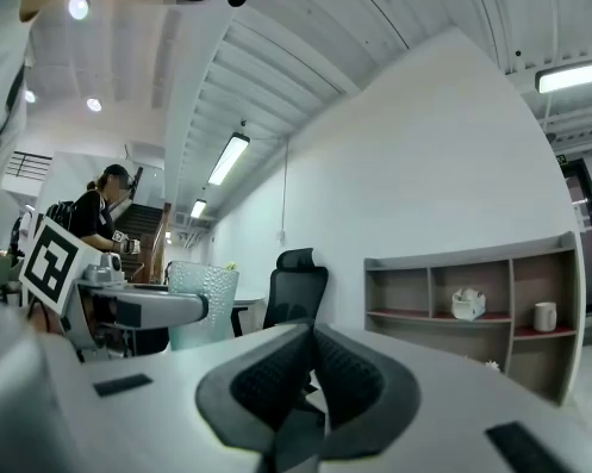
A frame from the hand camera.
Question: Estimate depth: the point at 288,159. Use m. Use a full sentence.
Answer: The point at 288,159 has a depth from the camera of 1.96 m.

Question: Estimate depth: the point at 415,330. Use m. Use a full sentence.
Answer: The point at 415,330 has a depth from the camera of 0.68 m.

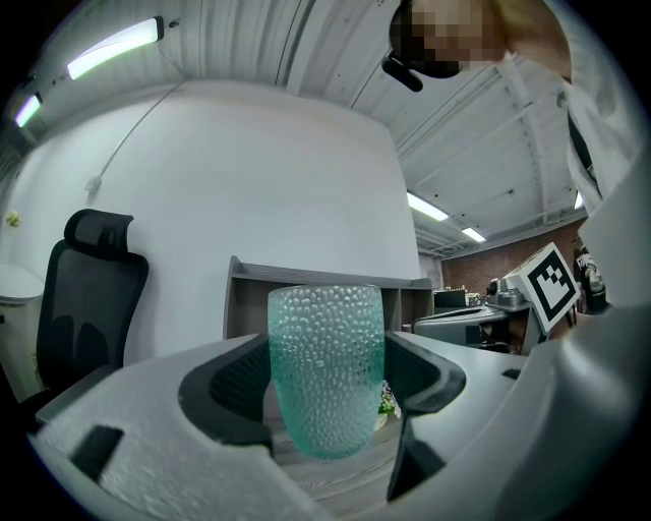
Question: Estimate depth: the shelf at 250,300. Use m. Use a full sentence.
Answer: The shelf at 250,300 has a depth from the camera of 0.51 m.

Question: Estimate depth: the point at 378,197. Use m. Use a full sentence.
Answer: The point at 378,197 has a depth from the camera of 0.88 m.

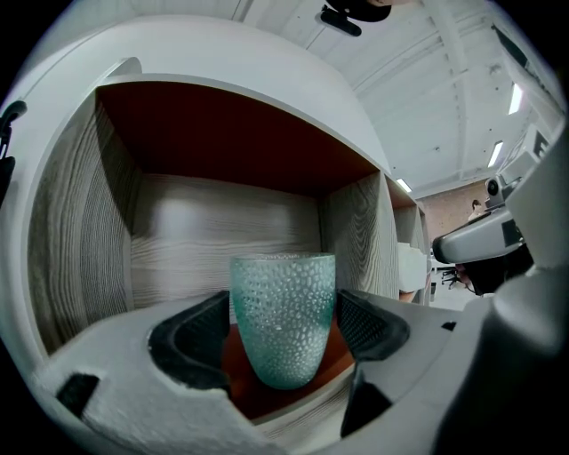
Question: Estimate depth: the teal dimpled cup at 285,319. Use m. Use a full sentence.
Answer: The teal dimpled cup at 285,319 has a depth from the camera of 0.05 m.

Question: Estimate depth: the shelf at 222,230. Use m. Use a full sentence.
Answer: The shelf at 222,230 has a depth from the camera of 0.17 m.

